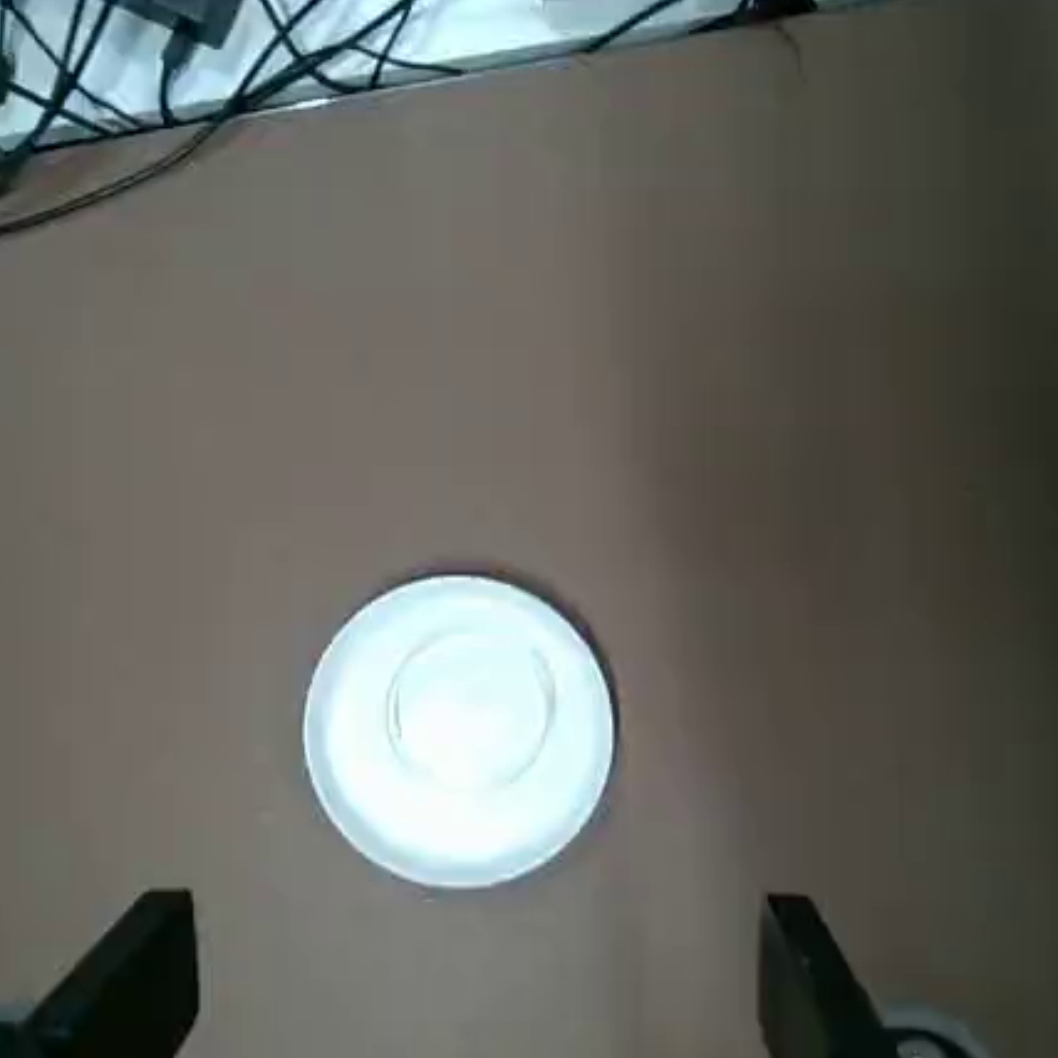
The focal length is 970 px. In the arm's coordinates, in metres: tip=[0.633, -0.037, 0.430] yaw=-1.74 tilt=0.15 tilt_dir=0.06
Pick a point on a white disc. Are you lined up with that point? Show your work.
White disc: at (462, 702)
Going straight down, the gripper lands at: (556, 694)
Gap right in the image ≈ -0.058 m
Gap up in the image ≈ -0.006 m
Image right, in the arm's axes = (cos(yaw), sin(yaw)) = (cos(-1.74), sin(-1.74)) = (-0.168, -0.986)
Image up, in the arm's axes = (-sin(yaw), cos(yaw)) = (0.986, -0.168)
Move = gap right × image right + gap up × image up = -0.058 × (-0.168, -0.986) + (-0.006) × (0.986, -0.168) = (0.004, 0.058) m
Goal = tip + move = (0.633, -0.037) + (0.004, 0.058) = (0.637, 0.021) m
Length of the move = √(0.004² + 0.058²) = 0.058 m
Lined up (within 0.02 m)? 0.058 ≥ 0.02, so no
